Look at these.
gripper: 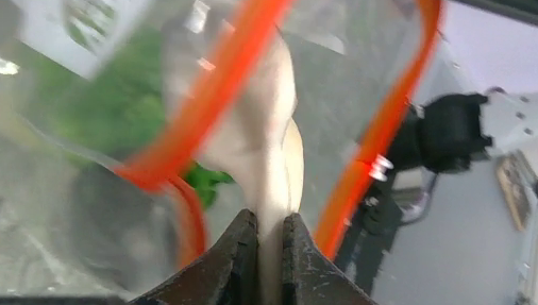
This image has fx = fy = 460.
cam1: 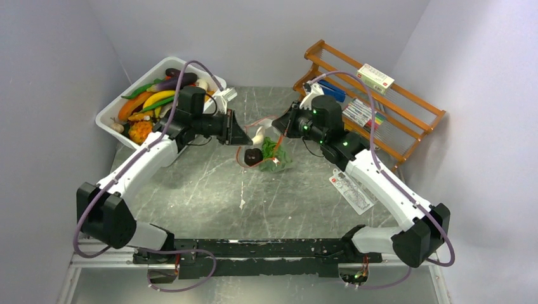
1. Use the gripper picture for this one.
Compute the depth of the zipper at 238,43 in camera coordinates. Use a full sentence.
Relative to the camera, the zipper at 238,43 sits at a depth of 14.6 cm.
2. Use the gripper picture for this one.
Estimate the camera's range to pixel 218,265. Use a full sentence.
The z-distance from the camera to pixel 218,265 is 9.6 cm.
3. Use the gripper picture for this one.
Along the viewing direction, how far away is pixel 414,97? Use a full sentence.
From where the picture was taken, pixel 414,97 is about 68.8 cm away.
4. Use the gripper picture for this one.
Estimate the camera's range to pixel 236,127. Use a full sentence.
The distance from the camera to pixel 236,127 is 15.3 cm.
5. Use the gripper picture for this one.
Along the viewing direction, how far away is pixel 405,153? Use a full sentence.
Relative to the camera, pixel 405,153 sits at a depth of 55.4 cm.
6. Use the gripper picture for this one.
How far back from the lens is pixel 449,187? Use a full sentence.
The camera's distance to pixel 449,187 comes out to 71.5 cm.
